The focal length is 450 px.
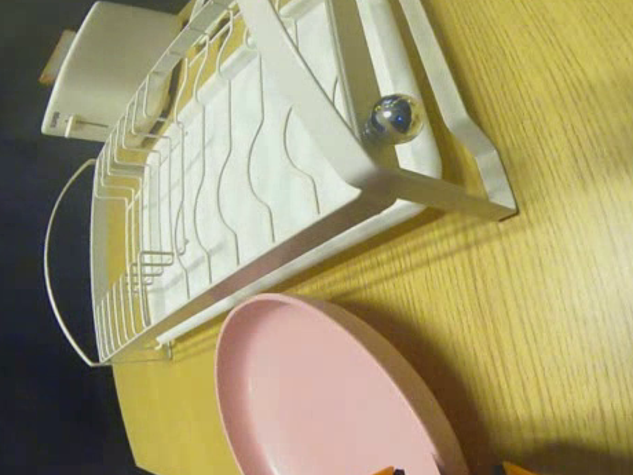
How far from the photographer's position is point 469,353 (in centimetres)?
16.8

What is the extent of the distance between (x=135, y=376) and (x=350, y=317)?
0.477 meters

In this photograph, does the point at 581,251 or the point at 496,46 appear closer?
the point at 581,251

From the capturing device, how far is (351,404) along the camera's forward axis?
21.2 centimetres

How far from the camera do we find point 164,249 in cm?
45.6

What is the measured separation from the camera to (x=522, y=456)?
0.140 meters

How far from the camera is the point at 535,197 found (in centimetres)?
15.7

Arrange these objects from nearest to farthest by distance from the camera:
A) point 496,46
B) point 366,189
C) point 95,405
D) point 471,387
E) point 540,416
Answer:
point 366,189 → point 540,416 → point 471,387 → point 496,46 → point 95,405

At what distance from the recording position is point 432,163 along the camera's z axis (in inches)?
7.38

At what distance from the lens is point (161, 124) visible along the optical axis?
0.569 metres

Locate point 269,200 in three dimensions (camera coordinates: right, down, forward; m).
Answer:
(-0.033, -0.029, 0.306)

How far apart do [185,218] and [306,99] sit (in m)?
0.335

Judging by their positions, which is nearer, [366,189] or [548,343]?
[366,189]

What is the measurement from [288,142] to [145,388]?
0.401 meters

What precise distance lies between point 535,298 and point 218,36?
475mm

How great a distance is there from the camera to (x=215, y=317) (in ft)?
1.139

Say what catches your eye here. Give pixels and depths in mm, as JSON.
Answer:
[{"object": "white dish rack", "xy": [267, 127], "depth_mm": 328}, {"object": "pink plate", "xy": [318, 402], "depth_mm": 233}]

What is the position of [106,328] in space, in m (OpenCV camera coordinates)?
(-0.217, 0.092, 0.413)
